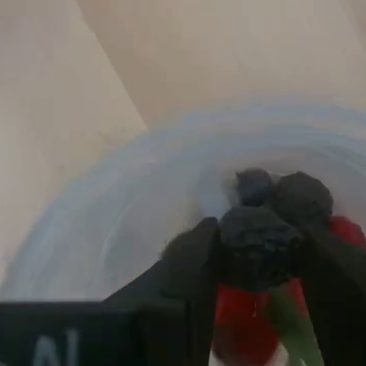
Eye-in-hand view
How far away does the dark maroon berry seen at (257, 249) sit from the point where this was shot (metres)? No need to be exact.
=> Roughly 0.09 m.
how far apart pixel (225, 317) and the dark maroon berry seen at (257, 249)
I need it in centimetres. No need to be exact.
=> Roughly 3 cm.
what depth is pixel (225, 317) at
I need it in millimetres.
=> Roughly 100 mm.
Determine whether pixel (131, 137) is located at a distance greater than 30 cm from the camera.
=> No.
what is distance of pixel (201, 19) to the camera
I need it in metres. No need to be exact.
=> Roughly 0.13 m.
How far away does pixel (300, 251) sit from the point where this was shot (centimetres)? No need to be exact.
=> Roughly 9 cm.
